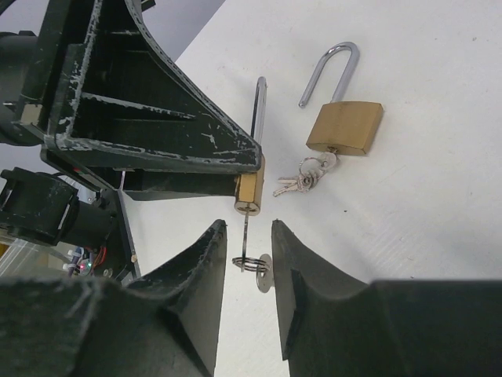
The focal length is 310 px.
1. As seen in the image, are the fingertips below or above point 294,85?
below
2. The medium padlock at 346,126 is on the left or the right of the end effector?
right
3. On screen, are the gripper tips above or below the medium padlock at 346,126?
below
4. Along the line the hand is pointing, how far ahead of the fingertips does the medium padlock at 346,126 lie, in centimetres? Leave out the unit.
12.5
